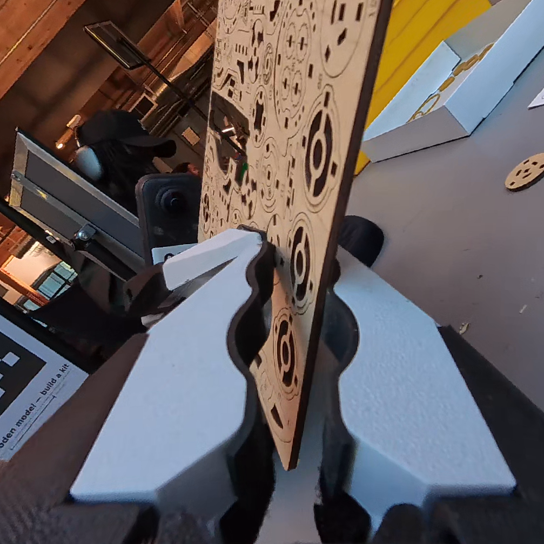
Q: Less than 30 cm from the camera: is that where the round wooden disc at pixel (x=528, y=172) is? (Y/N)
A: Y
Q: Distance from camera: which is greater, pixel (x=273, y=84) or pixel (x=204, y=407)?
A: pixel (x=273, y=84)
Q: I need to know which is nearer the camera, the wooden parts sheet at pixel (x=315, y=13) or pixel (x=368, y=502).
A: pixel (x=368, y=502)
Q: what is distance of the white tray at pixel (x=483, y=64) to the camera
Answer in cm. Just the number.
A: 33.2
